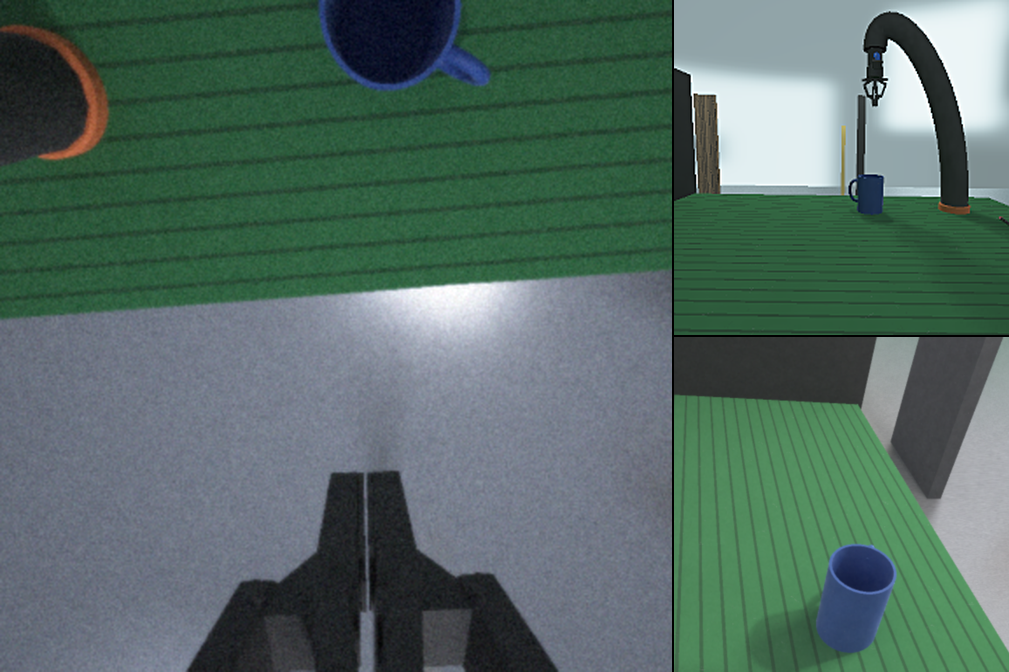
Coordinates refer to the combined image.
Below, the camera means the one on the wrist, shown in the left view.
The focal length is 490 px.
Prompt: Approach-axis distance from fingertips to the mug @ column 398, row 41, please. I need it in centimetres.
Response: About 32.8 centimetres, forward only.

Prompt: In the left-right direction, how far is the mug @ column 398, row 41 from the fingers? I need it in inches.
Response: 1.2 inches to the right to line up with the mug @ column 398, row 41.

